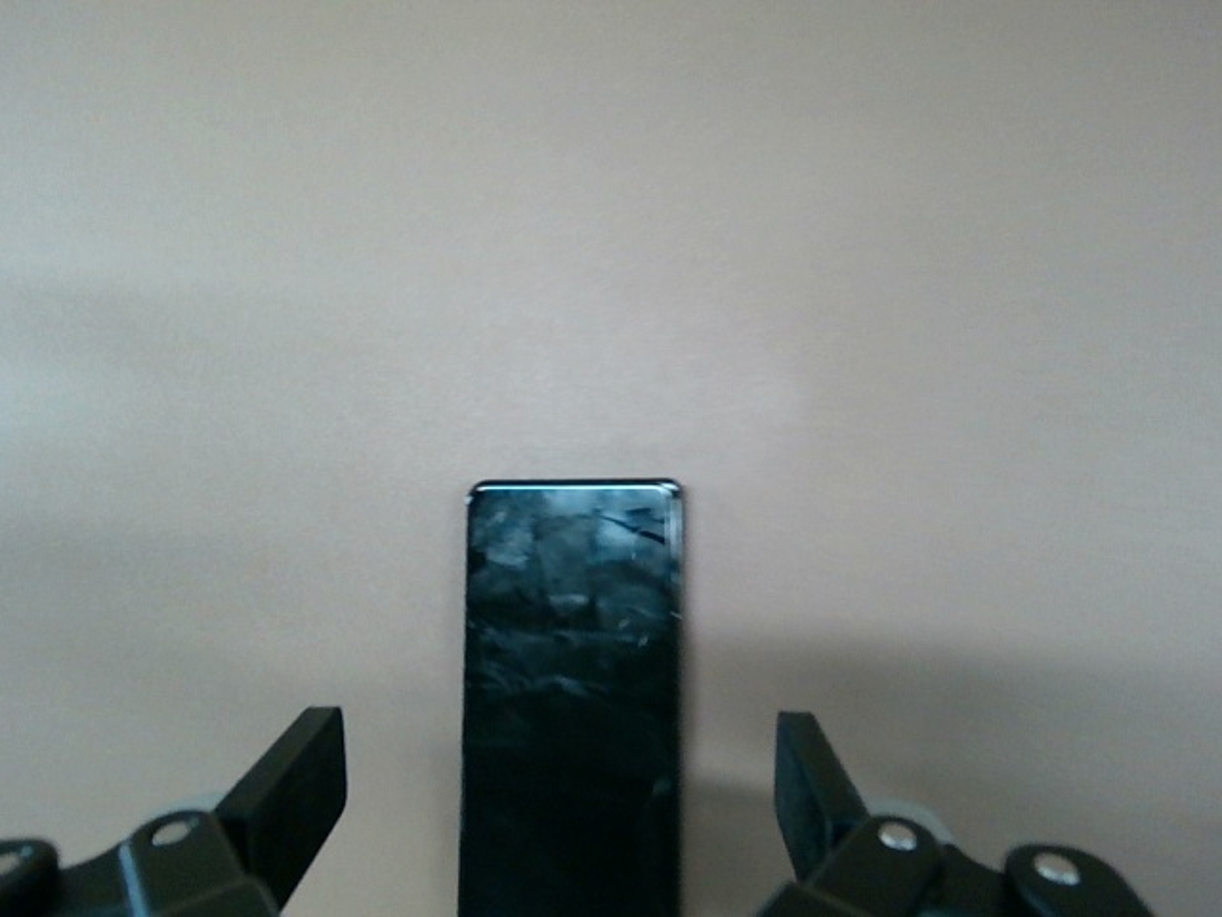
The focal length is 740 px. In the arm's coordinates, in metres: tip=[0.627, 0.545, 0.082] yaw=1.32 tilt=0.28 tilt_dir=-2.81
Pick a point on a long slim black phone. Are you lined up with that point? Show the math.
Long slim black phone: pixel (571, 690)
Where the gripper would land: (615, 676)
Error right in the picture ~ -0.015 m
Error up in the picture ~ -0.004 m
Picture right, in the arm's axes = (cos(yaw), sin(yaw)) = (cos(1.32), sin(1.32)) = (0.248, 0.969)
Picture up, in the arm's axes = (-sin(yaw), cos(yaw)) = (-0.969, 0.248)
Move = error right * picture right + error up * picture up = -0.015 * (0.248, 0.969) + (-0.004) * (-0.969, 0.248) = (0.000, -0.016) m
New position = tip + move = (0.627, 0.545) + (0.000, -0.016) = (0.627, 0.529) m
Length of the move = sqrt(0.000**2 + (-0.016)**2) = 0.016 m
Lined up (within 0.02 m)? 0.016 < 0.02, so yes
